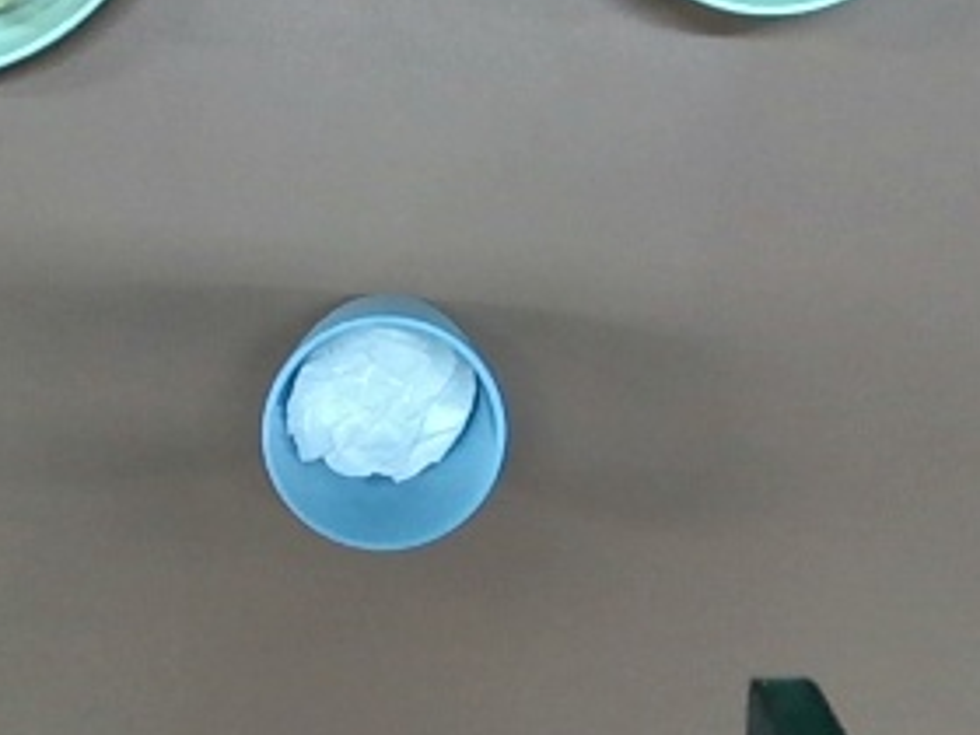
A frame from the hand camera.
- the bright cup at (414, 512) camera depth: 47.8 centimetres.
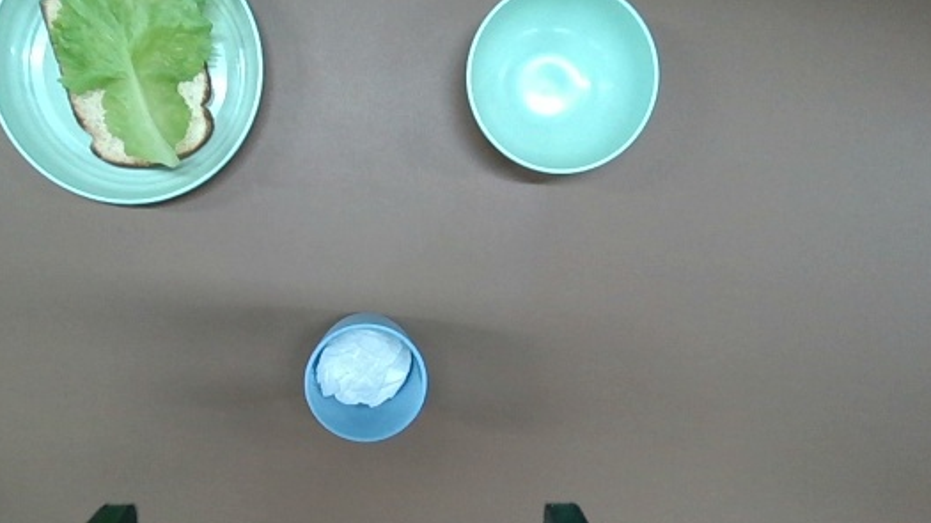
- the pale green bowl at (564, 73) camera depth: 51.6 centimetres.
